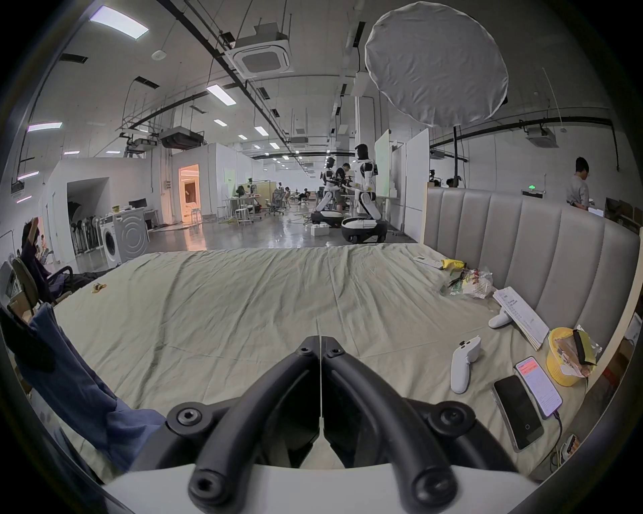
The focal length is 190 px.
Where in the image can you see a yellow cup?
[563,355]

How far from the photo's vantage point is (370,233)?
2797 mm

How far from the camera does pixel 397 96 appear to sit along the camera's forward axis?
84.0 cm

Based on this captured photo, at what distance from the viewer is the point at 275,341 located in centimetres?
37.8

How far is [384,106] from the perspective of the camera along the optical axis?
15.617 feet

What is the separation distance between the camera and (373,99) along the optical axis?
15.230ft

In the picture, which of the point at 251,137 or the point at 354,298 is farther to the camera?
the point at 251,137

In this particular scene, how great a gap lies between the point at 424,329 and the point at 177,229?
6.813m

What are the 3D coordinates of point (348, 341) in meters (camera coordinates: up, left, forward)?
(-0.180, -0.057, 0.377)

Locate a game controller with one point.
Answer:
(464, 361)

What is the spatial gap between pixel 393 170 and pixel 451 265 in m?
3.769

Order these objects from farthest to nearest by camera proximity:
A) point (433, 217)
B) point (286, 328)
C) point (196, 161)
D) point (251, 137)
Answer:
point (251, 137) > point (196, 161) > point (433, 217) > point (286, 328)

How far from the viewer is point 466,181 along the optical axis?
5.606 metres

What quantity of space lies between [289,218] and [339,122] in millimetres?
4338

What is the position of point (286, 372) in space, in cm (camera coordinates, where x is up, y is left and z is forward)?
(-4.9, 1.5, 7.1)

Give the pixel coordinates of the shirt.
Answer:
(76, 381)

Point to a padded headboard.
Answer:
(521, 236)

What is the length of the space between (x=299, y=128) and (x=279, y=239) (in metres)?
5.826

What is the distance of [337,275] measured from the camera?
690mm

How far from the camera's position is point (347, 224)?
2.940 m

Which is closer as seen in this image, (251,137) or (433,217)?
(433,217)
